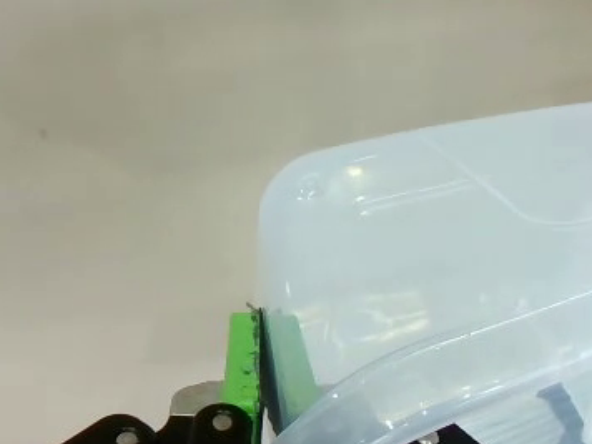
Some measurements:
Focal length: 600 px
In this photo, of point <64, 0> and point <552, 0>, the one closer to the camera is point <64, 0>.
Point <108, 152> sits 299 millimeters from the camera.
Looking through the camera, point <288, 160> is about 331 millimeters away.
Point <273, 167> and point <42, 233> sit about 134 millimeters from each other.
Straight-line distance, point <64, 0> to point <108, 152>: 82 millimeters.
